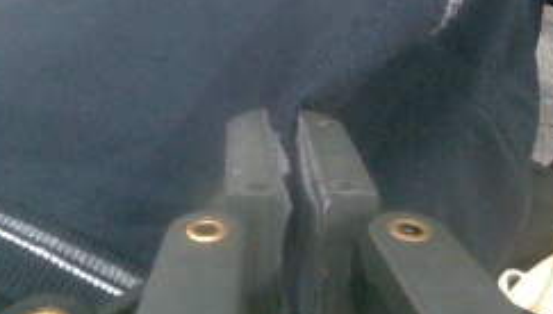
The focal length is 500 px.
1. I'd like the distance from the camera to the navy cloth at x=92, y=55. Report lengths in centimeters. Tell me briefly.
In camera coordinates, the navy cloth at x=92, y=55 has a depth of 19.4 cm.
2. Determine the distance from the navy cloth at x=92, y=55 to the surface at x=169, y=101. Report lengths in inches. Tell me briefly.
Between the navy cloth at x=92, y=55 and the surface at x=169, y=101, the distance is 1.6 in.
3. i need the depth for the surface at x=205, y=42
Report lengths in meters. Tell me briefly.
In this image, the depth of the surface at x=205, y=42 is roughly 0.211 m.
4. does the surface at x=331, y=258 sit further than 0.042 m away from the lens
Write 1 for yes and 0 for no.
1
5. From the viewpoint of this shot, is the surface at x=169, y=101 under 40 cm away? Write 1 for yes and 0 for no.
1
